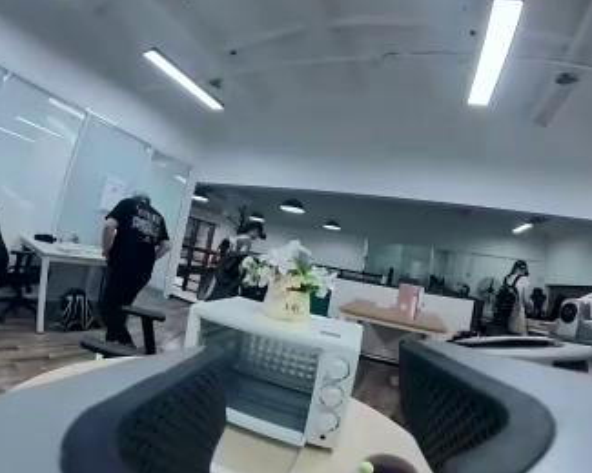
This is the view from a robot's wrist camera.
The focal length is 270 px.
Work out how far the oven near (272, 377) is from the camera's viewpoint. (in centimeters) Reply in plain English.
Along the camera's viewing axis, the oven near (272, 377) is 85.8 cm out.
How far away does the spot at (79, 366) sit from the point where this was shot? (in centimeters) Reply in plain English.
From the viewpoint of this photo, the spot at (79, 366) is 66.3 cm away.
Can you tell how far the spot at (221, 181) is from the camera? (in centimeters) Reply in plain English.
From where the picture was taken, the spot at (221, 181) is about 466.1 cm away.
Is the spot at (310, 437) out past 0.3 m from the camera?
Yes
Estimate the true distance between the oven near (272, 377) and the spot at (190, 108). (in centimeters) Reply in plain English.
Taking depth into account, the oven near (272, 377) and the spot at (190, 108) are 467.1 cm apart.
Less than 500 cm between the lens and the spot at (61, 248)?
Yes
